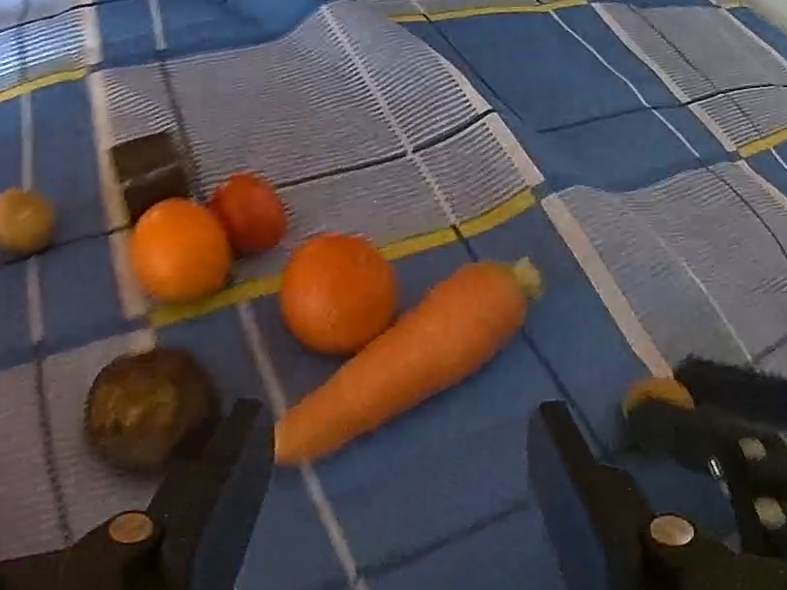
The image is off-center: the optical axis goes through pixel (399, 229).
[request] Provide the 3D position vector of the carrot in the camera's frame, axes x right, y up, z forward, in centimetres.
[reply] (1.9, -2.2, 18.8)
